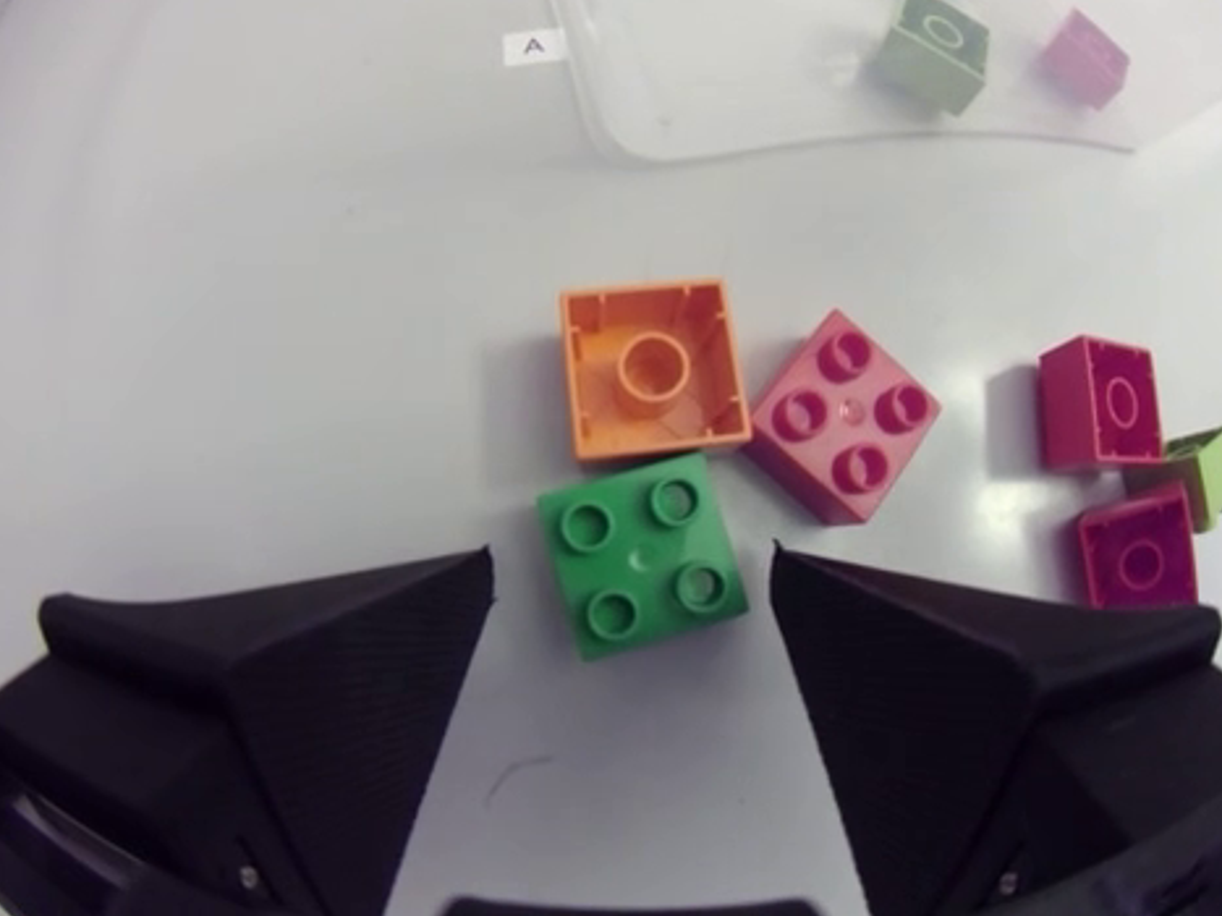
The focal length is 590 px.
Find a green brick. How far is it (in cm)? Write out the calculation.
Location: (639, 550)
Opposite edges: (555, 580), (726, 530)
Apparent size = √((726 - 555)² + (580 - 530)²) = 178 px
Physical size ≈ 3.2 cm
Distance = focal length × physical size / apparent size = 590 × 3.2 / 178 = 10.6 cm
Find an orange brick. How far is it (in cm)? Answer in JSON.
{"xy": [652, 367], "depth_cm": 11.2}
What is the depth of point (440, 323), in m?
0.130
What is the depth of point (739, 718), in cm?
11.5
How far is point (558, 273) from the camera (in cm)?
13.3
